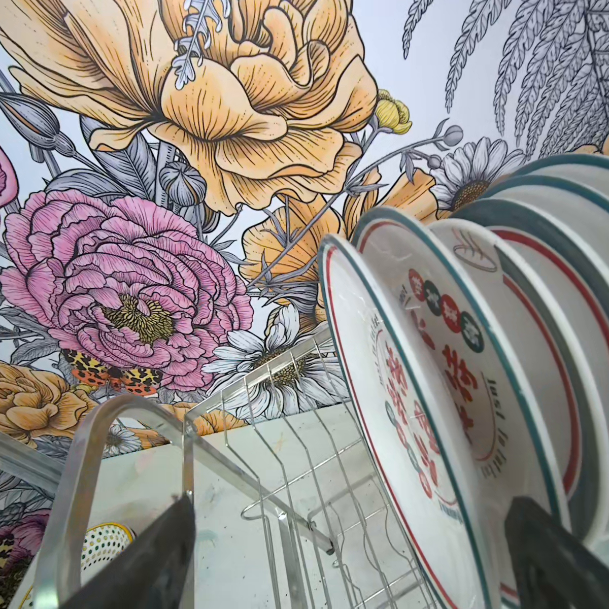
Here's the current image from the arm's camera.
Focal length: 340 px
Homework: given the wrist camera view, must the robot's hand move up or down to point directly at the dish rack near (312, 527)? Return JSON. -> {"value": "down"}
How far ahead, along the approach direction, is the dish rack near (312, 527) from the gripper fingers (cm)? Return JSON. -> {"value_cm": 23.2}
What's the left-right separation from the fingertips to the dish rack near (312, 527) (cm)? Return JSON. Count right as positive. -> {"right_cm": -4.9}
